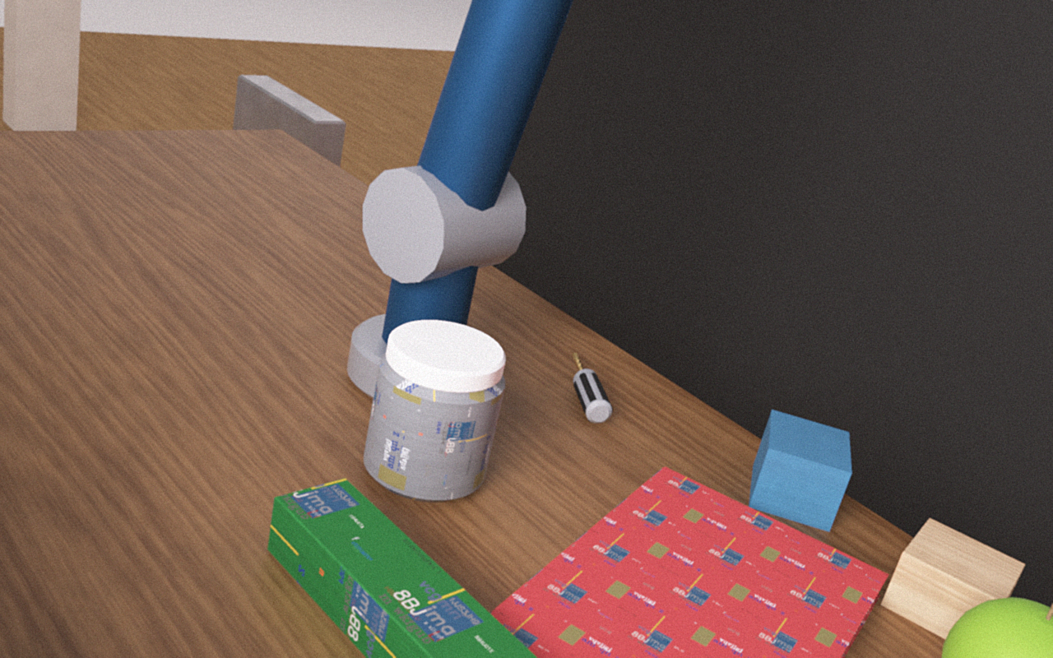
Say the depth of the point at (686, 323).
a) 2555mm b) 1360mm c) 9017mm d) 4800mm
b

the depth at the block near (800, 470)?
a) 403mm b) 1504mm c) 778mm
c

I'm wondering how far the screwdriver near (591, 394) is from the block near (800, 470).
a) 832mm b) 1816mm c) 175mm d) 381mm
c

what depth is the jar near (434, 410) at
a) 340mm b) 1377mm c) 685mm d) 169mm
c

